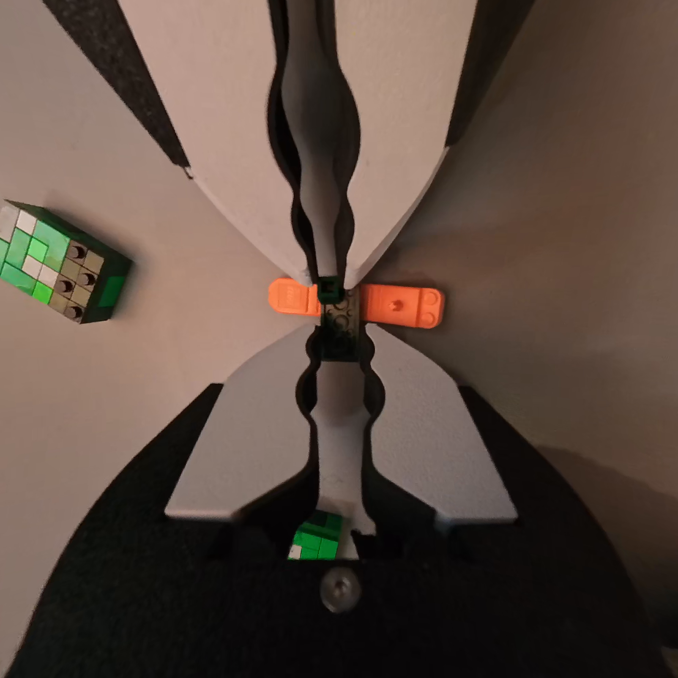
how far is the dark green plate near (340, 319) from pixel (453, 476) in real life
83 millimetres.
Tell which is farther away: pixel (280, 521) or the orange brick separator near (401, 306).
The orange brick separator near (401, 306).
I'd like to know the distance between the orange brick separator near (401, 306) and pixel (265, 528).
97 millimetres.
